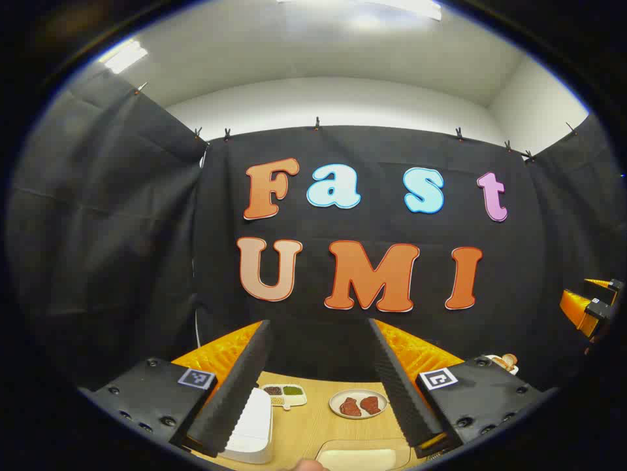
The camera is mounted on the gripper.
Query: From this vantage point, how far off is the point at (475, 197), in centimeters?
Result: 70.9 centimeters.
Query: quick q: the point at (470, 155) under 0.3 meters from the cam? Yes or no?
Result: No.
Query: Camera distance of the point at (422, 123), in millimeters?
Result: 1370 millimeters.
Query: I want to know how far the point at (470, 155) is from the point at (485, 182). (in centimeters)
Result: 19.5 centimeters.
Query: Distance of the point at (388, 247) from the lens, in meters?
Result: 0.757 meters.
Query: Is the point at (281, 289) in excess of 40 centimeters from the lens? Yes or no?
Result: Yes.
